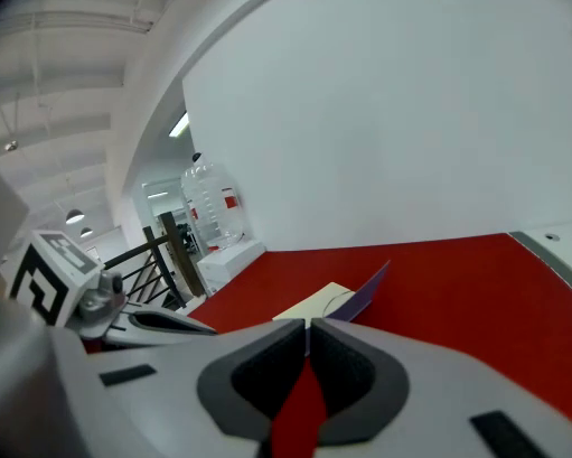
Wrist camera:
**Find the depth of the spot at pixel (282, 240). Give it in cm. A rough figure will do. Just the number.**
90

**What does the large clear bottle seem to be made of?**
It seems to be made of clear plastic.

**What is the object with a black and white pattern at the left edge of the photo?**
It is a white cube with a black and white marker pattern on its faces.

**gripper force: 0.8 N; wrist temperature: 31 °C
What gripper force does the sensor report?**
The sensor reports a gripper force of 0.8 N.

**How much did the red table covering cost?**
The photo can't show what the red covering cost, so I can't tell.

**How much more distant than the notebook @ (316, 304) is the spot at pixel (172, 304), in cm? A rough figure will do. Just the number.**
195

